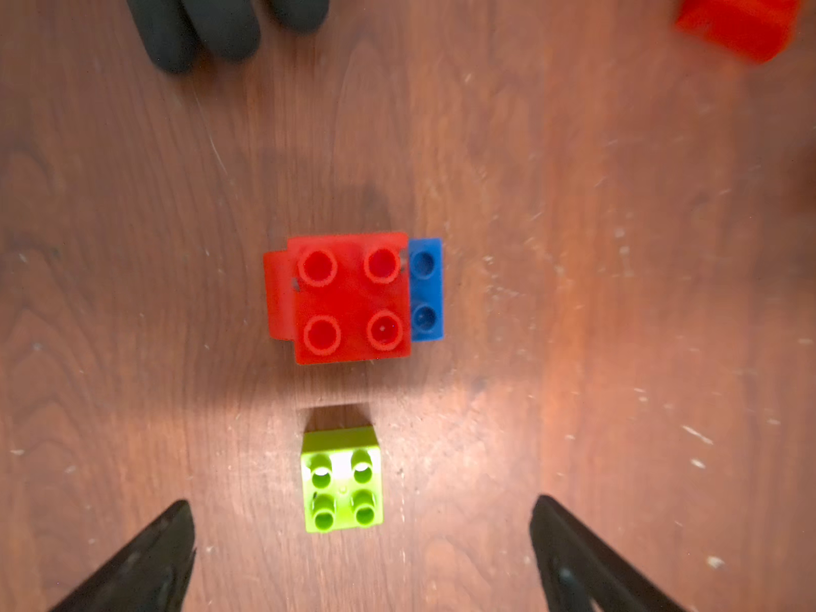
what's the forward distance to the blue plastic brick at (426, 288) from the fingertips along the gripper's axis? 39 mm
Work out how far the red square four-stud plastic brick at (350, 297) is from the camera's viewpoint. 91 mm
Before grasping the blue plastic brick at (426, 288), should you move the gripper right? yes
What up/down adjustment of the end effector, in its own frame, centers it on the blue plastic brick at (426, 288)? 44 mm up
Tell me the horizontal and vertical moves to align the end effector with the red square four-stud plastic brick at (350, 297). 4 mm to the left; 50 mm up
